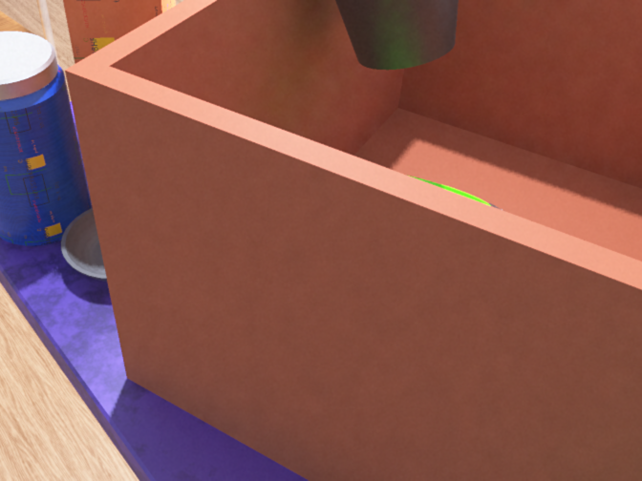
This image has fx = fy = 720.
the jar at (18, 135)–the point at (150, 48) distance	0.181 m
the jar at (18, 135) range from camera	0.464 m
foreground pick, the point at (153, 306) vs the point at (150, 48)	the point at (150, 48)
